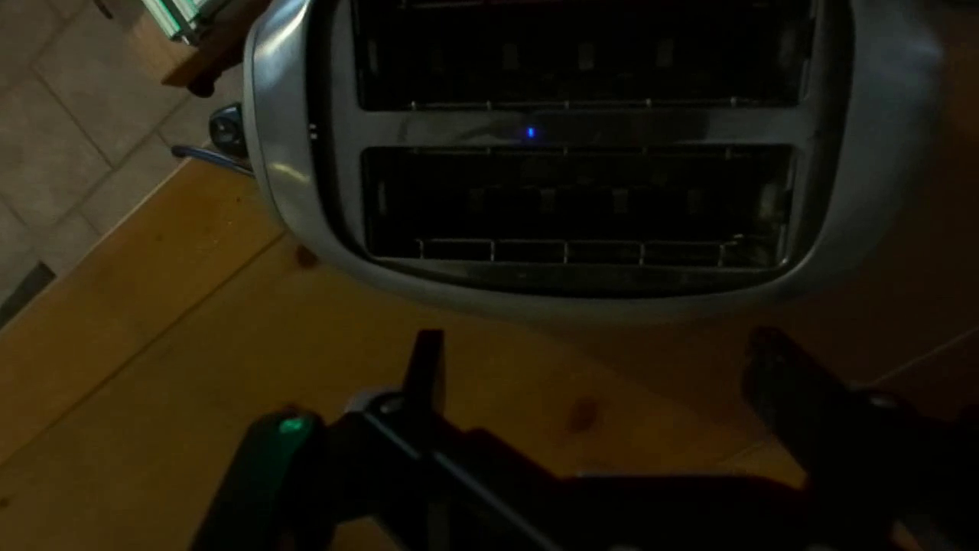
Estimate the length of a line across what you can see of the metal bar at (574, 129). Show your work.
True size: about 14.1 cm
Endpoints: (363, 130), (812, 128)
Apparent size = sqrt((812 - 363)^2 + (130 - 128)^2) = 449 px
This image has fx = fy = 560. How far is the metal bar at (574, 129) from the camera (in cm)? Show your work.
Depth = focal length * true size / apparent size = 560 * 14.1 / 449 = 17.6 cm
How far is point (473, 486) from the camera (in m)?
0.085
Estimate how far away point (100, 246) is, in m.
0.420
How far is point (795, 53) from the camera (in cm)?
16.9
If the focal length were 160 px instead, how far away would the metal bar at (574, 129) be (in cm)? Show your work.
Depth = focal length * true size / apparent size = 160 * 14.1 / 449 = 5.0 cm
